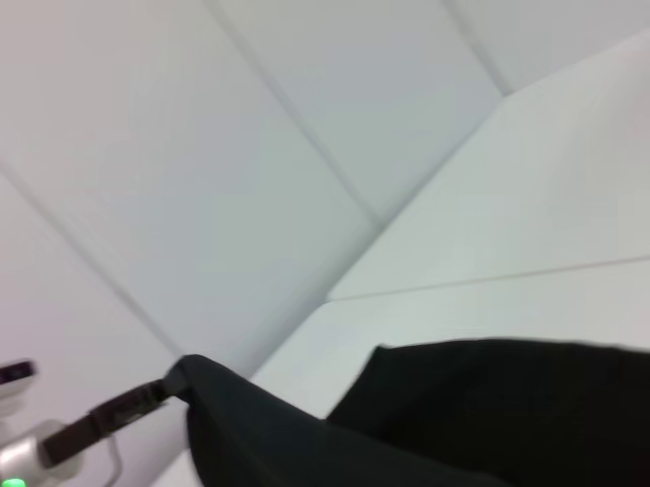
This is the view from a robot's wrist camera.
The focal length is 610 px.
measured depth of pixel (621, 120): 74.1cm
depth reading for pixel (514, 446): 42.0cm
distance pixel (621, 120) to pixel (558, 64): 37.4cm
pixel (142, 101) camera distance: 88.4cm
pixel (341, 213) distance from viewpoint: 102.4cm
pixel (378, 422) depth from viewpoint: 53.0cm
